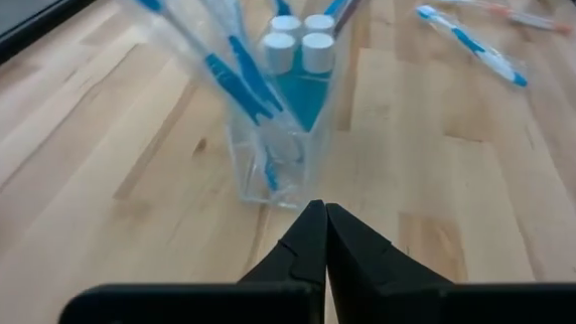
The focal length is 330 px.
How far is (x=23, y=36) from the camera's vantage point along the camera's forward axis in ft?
1.337

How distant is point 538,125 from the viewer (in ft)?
1.015

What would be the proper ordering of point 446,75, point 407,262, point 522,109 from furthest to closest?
point 446,75
point 522,109
point 407,262

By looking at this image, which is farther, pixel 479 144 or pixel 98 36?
pixel 98 36

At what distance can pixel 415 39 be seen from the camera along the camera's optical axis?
0.417 metres

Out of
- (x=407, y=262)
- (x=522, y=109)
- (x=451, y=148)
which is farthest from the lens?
(x=522, y=109)

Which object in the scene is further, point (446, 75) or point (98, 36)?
point (98, 36)

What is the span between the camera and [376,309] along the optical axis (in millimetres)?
58

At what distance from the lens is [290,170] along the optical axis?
0.847 feet

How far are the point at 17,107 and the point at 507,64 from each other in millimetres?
520

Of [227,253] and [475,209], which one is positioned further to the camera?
[475,209]

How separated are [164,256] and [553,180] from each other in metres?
0.313

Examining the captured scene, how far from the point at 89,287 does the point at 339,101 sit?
0.861ft

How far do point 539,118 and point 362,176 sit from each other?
20.2cm

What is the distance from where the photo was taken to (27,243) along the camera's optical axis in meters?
0.233

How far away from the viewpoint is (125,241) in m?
0.233

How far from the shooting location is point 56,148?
11.56 inches

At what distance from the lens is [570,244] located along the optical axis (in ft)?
0.747

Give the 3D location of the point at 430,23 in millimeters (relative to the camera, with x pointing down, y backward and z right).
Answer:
(-191, -441, 196)

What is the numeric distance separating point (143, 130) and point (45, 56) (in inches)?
7.93

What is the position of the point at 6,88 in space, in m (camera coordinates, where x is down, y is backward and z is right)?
(-0.080, -0.352, -0.302)

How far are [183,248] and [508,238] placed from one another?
23.2cm

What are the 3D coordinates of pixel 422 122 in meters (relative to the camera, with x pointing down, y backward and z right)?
(-0.039, -0.313, 0.130)
